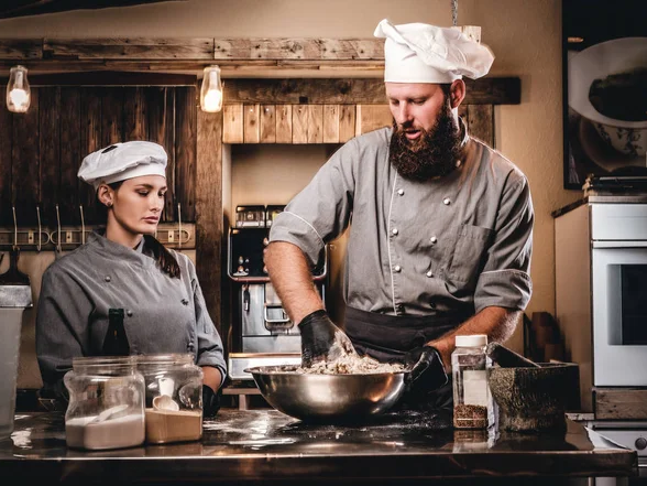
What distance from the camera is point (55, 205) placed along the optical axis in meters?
4.84

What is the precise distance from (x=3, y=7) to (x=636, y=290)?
380cm

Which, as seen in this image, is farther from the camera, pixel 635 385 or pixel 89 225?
pixel 89 225

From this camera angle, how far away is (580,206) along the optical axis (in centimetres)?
422

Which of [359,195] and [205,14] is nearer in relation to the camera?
[359,195]

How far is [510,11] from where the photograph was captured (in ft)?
16.3

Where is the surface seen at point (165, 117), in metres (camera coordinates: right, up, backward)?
(-0.93, 0.74, -4.87)

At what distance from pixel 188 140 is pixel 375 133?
253cm

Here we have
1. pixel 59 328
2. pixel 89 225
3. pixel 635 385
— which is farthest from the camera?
pixel 89 225

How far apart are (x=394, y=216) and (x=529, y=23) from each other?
3003mm

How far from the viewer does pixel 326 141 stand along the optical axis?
4.87 metres

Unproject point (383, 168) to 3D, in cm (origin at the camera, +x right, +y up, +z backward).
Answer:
(18, 22, -248)

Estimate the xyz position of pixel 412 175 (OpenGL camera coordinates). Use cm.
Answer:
(26, 19, -241)

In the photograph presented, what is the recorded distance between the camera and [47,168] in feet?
16.0

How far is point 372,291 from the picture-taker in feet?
7.88

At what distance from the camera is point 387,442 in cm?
154

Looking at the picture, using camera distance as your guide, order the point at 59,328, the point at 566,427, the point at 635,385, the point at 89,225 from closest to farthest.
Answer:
1. the point at 566,427
2. the point at 59,328
3. the point at 635,385
4. the point at 89,225

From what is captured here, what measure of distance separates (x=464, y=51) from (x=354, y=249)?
0.65 metres

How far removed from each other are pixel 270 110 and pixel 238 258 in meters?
0.90

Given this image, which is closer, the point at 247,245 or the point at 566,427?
the point at 566,427

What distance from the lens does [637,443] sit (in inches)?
158

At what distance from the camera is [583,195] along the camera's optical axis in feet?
14.6

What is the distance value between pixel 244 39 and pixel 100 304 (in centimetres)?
259
